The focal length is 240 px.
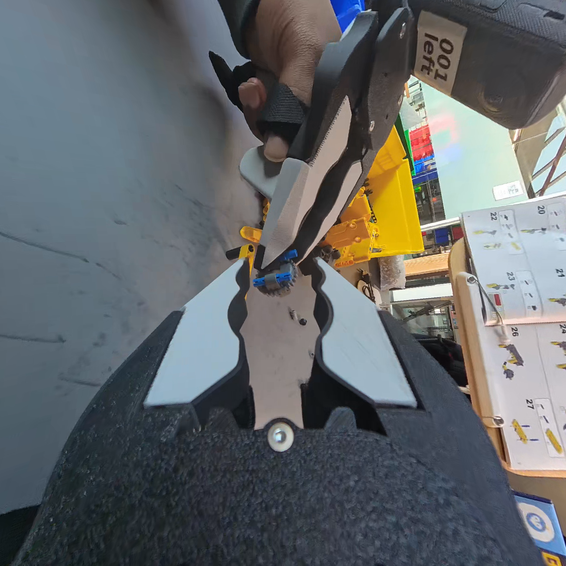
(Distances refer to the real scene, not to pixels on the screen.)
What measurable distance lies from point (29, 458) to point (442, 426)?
142mm

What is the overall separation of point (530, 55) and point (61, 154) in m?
0.21

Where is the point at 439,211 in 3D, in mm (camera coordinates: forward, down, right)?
(4377, -1312, 2883)

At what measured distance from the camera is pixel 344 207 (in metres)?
0.19

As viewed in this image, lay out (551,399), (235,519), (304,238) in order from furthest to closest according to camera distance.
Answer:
(551,399) → (304,238) → (235,519)

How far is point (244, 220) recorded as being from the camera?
21.0cm

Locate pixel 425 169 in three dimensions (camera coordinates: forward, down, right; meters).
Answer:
(4.366, -2.084, 2.615)

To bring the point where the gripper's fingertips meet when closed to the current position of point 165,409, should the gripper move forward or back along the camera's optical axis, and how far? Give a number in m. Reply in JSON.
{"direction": "back", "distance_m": 0.092}

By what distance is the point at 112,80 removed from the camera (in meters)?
0.14

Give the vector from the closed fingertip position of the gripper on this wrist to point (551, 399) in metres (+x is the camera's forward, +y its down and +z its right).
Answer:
(0.162, 0.169, 0.356)

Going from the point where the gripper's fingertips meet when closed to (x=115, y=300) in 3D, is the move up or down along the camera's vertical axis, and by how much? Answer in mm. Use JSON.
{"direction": "down", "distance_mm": 23}

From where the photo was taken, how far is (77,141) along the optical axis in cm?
11.8

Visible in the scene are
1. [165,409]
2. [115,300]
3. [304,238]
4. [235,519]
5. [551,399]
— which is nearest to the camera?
[235,519]

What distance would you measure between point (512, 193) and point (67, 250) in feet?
16.71

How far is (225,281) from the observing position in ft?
0.36

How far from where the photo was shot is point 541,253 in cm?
33.4

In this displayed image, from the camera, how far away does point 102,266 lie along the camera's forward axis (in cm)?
11.8

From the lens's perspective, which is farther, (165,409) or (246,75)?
(246,75)

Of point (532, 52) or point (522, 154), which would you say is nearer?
point (532, 52)

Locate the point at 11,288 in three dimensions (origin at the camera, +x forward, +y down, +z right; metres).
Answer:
(0.092, 0.002, -0.106)

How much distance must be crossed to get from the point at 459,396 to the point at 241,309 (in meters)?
0.08

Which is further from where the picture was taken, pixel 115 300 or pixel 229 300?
pixel 115 300

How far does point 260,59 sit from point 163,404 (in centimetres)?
22.0

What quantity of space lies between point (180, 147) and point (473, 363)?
1.440 feet

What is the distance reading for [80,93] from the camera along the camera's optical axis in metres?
0.12

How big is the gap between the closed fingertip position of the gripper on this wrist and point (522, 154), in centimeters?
576.5

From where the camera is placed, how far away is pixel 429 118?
4.28m
